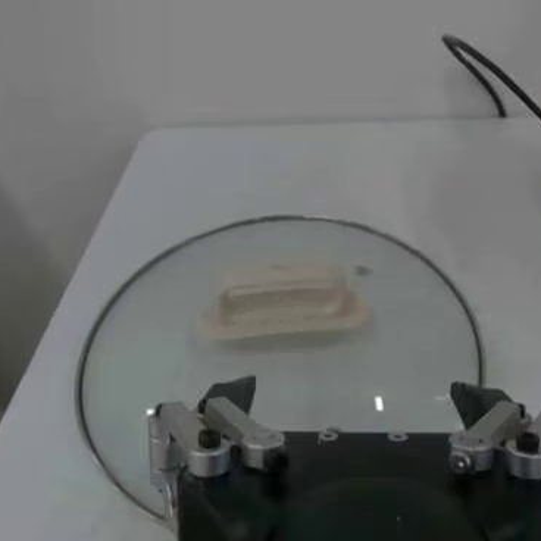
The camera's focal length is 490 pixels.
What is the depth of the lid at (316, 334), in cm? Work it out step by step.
True size ~ 27.0 cm
Opposite edges: (76, 405), (458, 293)
Size in the image = sqrt((458 - 76)**2 + (405 - 293)**2) = 398 px
Distance = focal length * true size / size in the image = 490 * 27.0 / 398 = 33.2 cm
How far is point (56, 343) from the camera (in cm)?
33.3
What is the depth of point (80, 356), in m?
0.32
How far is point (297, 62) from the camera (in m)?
0.53
